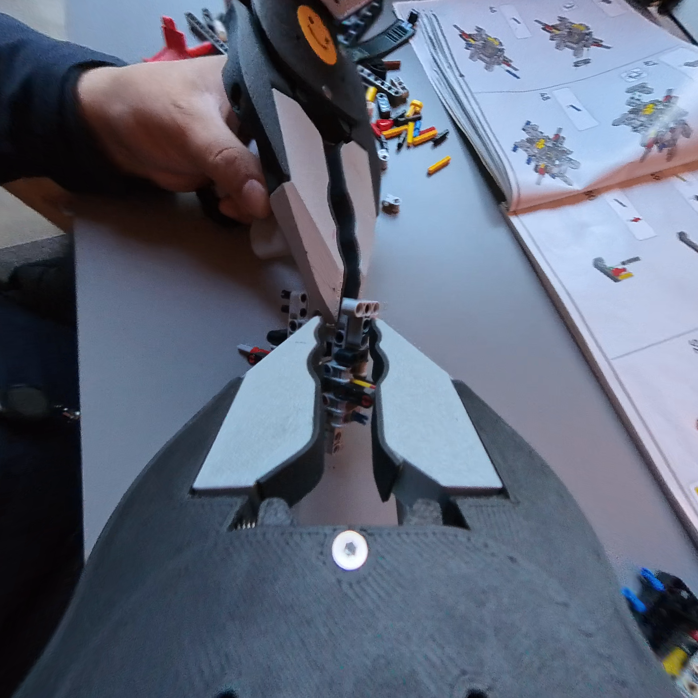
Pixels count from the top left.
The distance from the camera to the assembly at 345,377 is fourteen centimetres.
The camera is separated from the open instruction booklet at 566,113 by twenty-five centimetres.
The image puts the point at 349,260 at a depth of fifteen centimetres.
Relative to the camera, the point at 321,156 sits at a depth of fourteen centimetres.
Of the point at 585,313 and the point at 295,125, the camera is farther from the point at 585,313.
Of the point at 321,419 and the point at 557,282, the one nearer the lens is the point at 321,419.
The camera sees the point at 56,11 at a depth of one hundred thirty-five centimetres.
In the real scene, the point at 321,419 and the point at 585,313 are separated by twenty-two centimetres, point to point.
